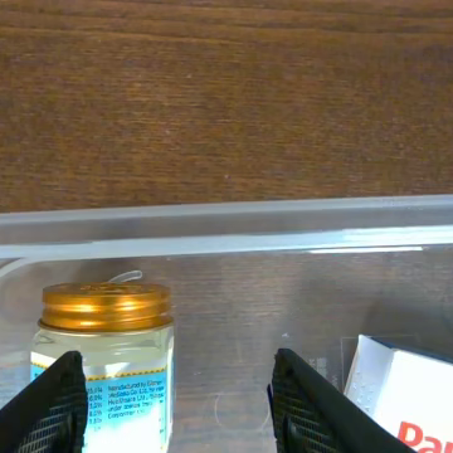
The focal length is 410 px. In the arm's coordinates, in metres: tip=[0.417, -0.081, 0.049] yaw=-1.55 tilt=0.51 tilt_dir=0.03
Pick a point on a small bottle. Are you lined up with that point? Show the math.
Small bottle: pixel (107, 320)
Where the gripper would land: (180, 349)
Gap right in the image ≈ -0.020 m
Gap up in the image ≈ 0.009 m
Image right, in the arm's axes = (cos(yaw), sin(yaw)) = (cos(-1.55), sin(-1.55)) = (0.021, -1.000)
Image up, in the arm's axes = (-sin(yaw), cos(yaw)) = (1.000, 0.021)
Move = gap right × image right + gap up × image up = -0.020 × (0.021, -1.000) + 0.009 × (1.000, 0.021) = (0.009, 0.020) m
Goal = tip + move = (0.417, -0.081) + (0.009, 0.020) = (0.426, -0.061) m
Distance to move = √(0.009² + 0.020²) = 0.022 m
Lined up (within 0.02 m)? 0.022 ≥ 0.02, so no
